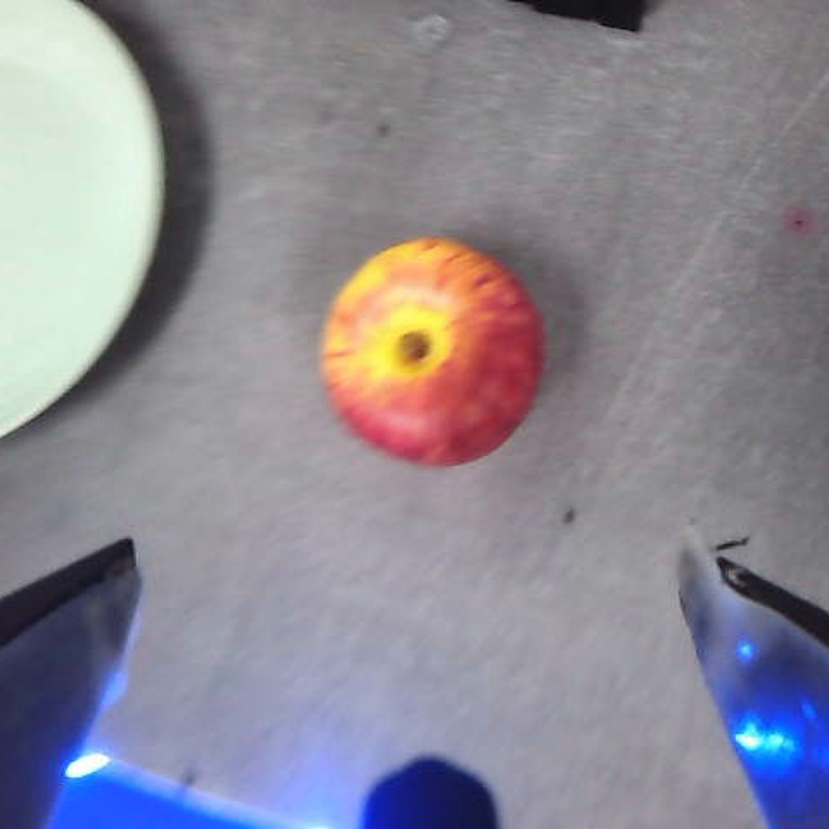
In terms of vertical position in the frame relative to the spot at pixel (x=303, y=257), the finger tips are further down.
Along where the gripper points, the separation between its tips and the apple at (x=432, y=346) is 0.108 m.
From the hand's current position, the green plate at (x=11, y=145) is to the left.
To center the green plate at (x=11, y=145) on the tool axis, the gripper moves 0.168 m left and 0.058 m up.
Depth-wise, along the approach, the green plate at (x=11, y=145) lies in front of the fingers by 0.227 m.
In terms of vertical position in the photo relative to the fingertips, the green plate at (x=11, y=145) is further up.
